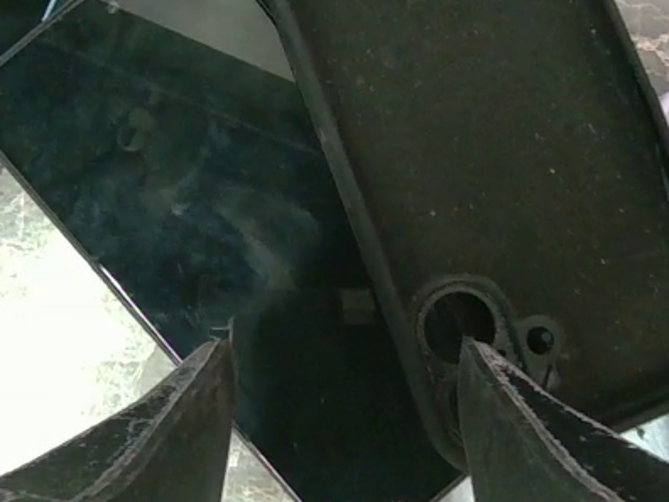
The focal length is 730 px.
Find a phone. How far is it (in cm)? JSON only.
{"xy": [141, 117], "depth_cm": 17.1}
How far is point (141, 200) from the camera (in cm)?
17.3
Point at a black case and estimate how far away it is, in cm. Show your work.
Position in the image: (480, 97)
Opposite edges: (339, 184), (642, 70)
Apparent size = sqrt((642 - 339)**2 + (184 - 70)**2) = 324 px
Real size ~ 7.3 cm
Depth = focal length * real size / apparent size = 730 * 7.3 / 324 = 16.4 cm
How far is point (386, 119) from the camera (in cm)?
16.8
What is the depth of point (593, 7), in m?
0.17
